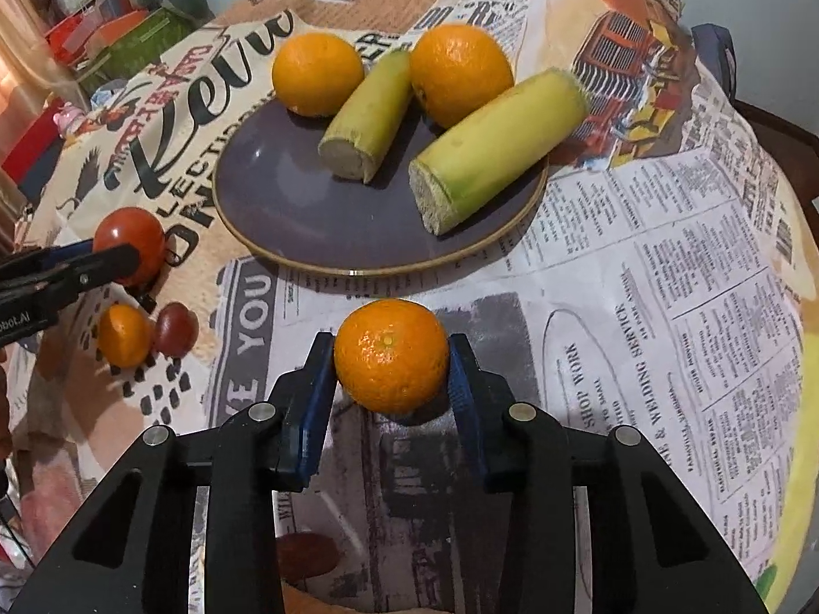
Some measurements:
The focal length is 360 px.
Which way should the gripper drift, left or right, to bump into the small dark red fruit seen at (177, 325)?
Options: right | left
left

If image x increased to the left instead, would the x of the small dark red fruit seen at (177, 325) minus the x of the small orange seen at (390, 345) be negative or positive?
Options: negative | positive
positive

